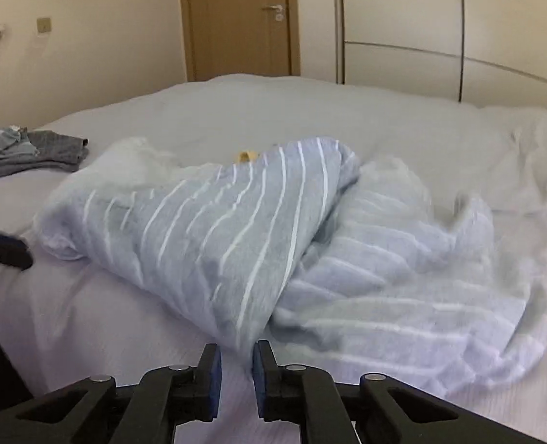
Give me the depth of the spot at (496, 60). ~1.58 m.
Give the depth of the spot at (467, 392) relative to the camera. ~0.17 m.
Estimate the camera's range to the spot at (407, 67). ~1.81 m.
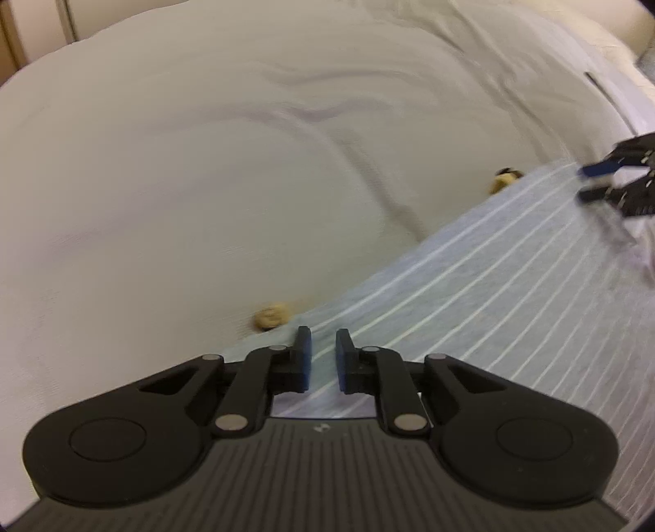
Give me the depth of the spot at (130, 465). ~0.04 m.
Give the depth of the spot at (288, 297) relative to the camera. ~0.17 m.
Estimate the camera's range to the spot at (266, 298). ~0.17 m.
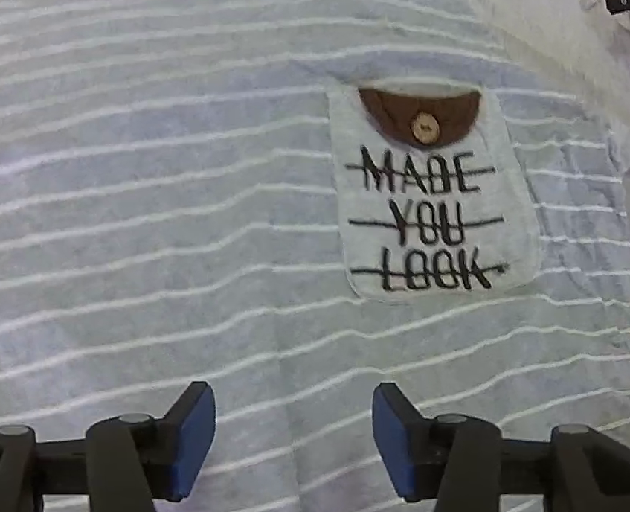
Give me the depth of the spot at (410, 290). ~0.24 m.
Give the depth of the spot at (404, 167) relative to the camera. ~0.26 m.
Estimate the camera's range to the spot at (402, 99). ~0.27 m.
